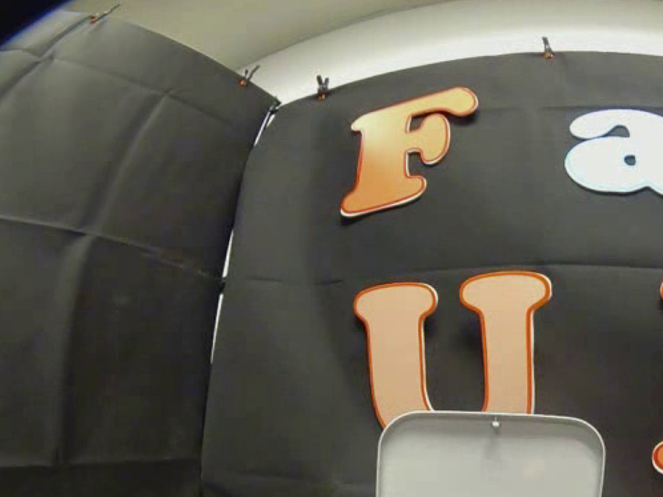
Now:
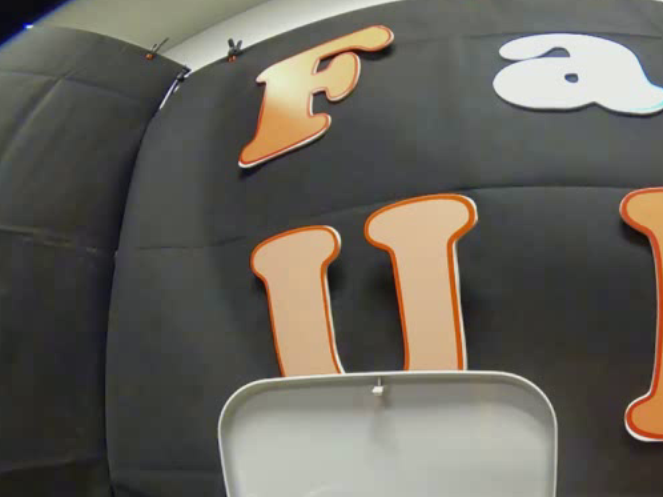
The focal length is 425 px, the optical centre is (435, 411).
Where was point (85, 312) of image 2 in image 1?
[191, 329]
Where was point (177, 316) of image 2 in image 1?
[281, 343]
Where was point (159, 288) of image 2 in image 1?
[264, 317]
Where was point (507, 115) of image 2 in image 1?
[576, 195]
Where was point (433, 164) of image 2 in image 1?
[514, 237]
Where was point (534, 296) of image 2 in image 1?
[589, 356]
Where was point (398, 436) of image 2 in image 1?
[503, 462]
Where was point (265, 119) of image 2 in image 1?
[364, 172]
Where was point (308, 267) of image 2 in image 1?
[407, 317]
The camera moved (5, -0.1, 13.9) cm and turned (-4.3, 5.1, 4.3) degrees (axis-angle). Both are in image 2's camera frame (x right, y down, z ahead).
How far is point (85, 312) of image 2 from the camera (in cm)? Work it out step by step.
Match in image 1: (191, 329)
Lens distortion: too large to triangulate
Estimated depth: about 56.3 cm
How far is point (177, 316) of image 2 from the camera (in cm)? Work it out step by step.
Match in image 1: (281, 343)
Lens distortion: too large to triangulate
Estimated depth: about 61.1 cm
